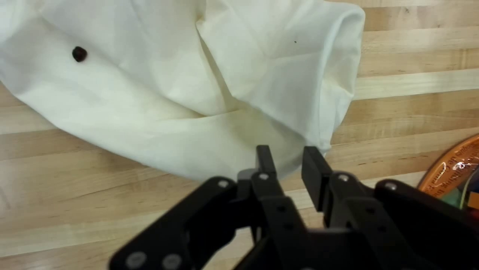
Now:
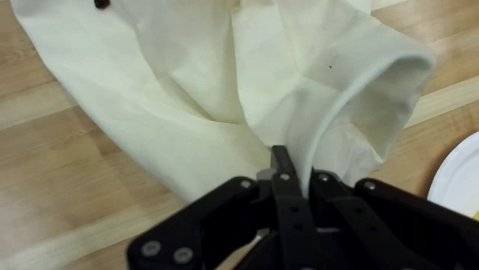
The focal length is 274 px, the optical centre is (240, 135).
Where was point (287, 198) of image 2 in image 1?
on the gripper
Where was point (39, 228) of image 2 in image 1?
out of view
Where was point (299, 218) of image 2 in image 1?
on the gripper
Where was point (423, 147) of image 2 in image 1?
hidden
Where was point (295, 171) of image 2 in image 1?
on the gripper
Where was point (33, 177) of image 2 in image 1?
out of view
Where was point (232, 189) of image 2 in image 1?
on the gripper
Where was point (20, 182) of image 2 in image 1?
out of view
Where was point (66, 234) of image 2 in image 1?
out of view
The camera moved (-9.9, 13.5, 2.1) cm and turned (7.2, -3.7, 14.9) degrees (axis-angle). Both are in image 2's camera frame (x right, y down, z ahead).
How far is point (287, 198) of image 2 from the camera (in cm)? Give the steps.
Same point in image 1: it moves with the camera, so can't triangulate
Estimated depth ≈ 10.2 cm
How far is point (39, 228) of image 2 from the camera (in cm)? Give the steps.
Same point in image 1: out of view, so can't triangulate
Estimated depth ≈ 25.0 cm
